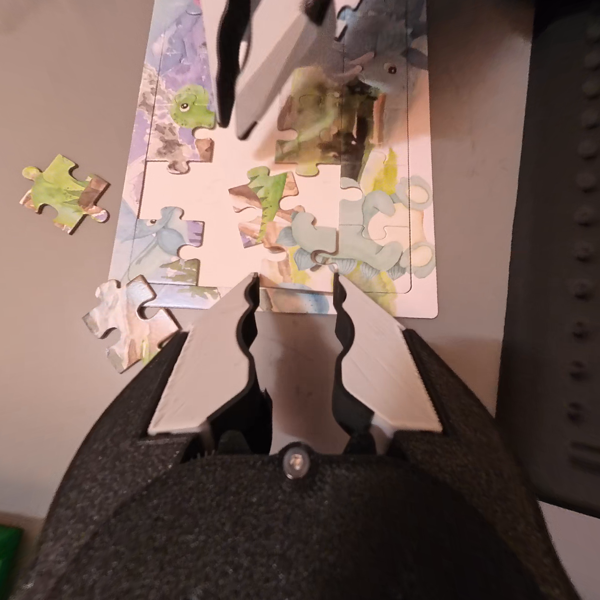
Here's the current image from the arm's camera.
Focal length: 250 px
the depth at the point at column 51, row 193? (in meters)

0.179 meters.

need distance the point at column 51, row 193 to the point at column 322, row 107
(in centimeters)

20.4 centimeters.

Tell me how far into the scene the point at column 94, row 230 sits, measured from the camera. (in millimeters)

174 millimeters.

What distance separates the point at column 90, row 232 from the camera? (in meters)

0.174 meters.

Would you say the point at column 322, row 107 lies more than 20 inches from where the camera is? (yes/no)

No.

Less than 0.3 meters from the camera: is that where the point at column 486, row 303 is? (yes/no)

Yes.

